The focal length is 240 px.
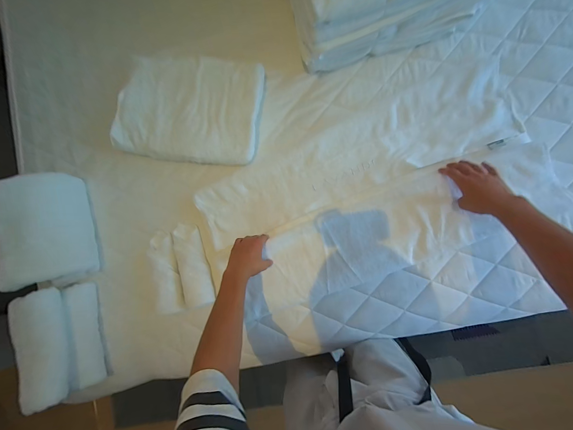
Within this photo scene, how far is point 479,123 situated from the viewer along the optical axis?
0.562 metres

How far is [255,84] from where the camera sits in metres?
0.609

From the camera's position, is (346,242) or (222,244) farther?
(222,244)

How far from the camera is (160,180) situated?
0.735 meters

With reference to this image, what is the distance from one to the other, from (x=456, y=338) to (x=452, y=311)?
81.4 centimetres

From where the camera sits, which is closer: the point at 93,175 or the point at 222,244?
the point at 222,244

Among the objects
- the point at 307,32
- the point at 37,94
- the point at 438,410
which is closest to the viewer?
the point at 438,410

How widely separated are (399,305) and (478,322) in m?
0.186

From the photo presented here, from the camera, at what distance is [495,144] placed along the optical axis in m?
0.556

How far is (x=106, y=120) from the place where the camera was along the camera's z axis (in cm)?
78.7

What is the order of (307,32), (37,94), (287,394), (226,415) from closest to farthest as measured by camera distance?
(226,415), (307,32), (287,394), (37,94)

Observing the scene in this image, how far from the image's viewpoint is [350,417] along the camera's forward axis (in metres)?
0.373

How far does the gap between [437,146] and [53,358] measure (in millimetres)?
1073

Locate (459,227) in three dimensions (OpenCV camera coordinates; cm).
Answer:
(38.5, 2.7, 54.0)

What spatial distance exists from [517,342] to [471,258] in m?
0.914

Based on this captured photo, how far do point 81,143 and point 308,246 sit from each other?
0.791 metres

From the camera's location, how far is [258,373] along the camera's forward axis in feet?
4.142

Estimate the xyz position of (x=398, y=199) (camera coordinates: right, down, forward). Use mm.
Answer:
(263, -37, 573)

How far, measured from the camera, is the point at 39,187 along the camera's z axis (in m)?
0.638

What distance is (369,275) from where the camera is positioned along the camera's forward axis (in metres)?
0.576

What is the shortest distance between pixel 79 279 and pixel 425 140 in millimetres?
1001

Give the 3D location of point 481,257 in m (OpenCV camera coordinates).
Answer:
(0.447, 0.099, 0.558)

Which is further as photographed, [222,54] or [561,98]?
[222,54]
